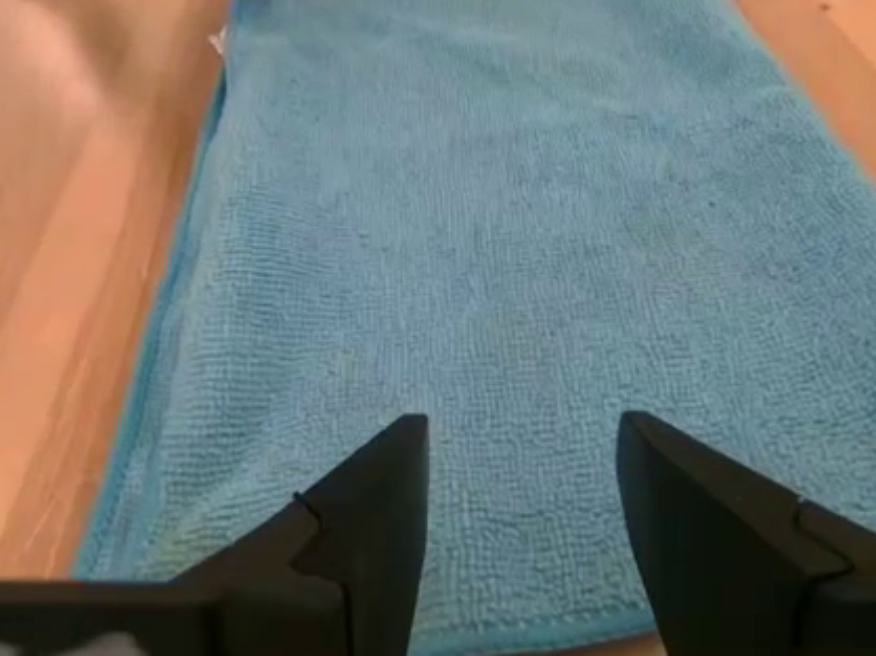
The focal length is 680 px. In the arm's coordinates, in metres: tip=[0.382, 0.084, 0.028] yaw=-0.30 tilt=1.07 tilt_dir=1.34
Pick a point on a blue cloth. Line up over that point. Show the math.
Blue cloth: pixel (539, 227)
Where the gripper would land: (531, 531)
Error right in the picture ≈ 0.008 m
Error up in the picture ≈ 0.088 m
Picture right, in the arm's axes = (cos(yaw), sin(yaw)) = (cos(-0.30), sin(-0.30)) = (0.955, -0.296)
Picture up, in the arm's axes = (-sin(yaw), cos(yaw)) = (0.296, 0.955)
Move = error right × picture right + error up × picture up = 0.008 × (0.955, -0.296) + 0.088 × (0.296, 0.955) = (0.034, 0.082) m
Target = tip + move = (0.382, 0.084) + (0.034, 0.082) = (0.416, 0.166) m
Length of the move = √(0.034² + 0.082²) = 0.089 m
Lined up before the move (within 0.02 m)? 0.089 ≥ 0.02, so no
